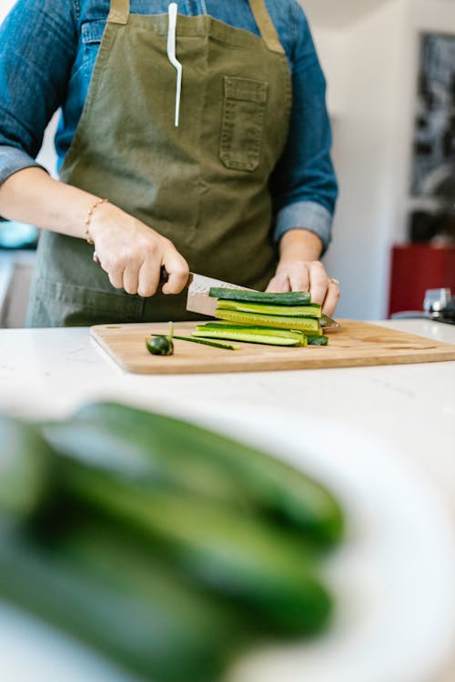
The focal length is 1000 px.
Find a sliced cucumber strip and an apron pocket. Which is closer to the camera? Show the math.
Sliced cucumber strip: pixel (248, 337), depth ~ 109.2 cm
Apron pocket: pixel (243, 123), depth ~ 130.1 cm
Depths: 109.2 < 130.1
Answer: sliced cucumber strip
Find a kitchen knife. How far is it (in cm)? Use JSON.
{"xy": [210, 302], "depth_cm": 119.8}
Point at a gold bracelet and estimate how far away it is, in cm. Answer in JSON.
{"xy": [90, 217], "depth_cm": 114.1}
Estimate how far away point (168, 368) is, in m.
0.966
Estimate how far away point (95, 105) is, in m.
1.244
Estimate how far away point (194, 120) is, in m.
1.265
